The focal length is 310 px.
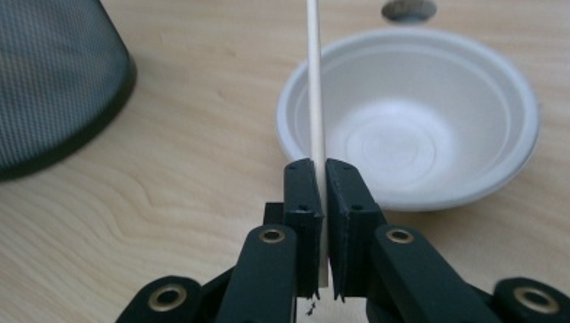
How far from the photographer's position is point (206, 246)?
0.621ft

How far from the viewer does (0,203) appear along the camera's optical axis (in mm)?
244

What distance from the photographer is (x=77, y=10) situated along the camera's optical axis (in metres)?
0.249

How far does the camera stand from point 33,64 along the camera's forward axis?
8.91 inches

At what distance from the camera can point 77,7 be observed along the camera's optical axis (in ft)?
0.818

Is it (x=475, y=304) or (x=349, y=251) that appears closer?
(x=475, y=304)

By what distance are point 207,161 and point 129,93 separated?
0.126 metres

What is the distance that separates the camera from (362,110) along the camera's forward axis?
0.719 feet

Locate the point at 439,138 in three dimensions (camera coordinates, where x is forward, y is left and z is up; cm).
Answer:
(20.0, -9.9, 1.5)

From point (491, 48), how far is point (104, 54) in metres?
0.319

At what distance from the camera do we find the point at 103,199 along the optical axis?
22.6cm

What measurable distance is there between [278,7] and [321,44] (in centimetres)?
8.8

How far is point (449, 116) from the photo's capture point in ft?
0.651

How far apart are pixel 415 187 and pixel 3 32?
0.282 meters

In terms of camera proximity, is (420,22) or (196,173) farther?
(420,22)

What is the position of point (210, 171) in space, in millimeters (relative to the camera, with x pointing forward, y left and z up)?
(223, 53, -7)

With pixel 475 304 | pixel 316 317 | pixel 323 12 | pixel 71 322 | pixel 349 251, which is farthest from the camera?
pixel 323 12

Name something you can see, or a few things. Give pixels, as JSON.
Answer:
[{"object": "stick", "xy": [316, 84]}]
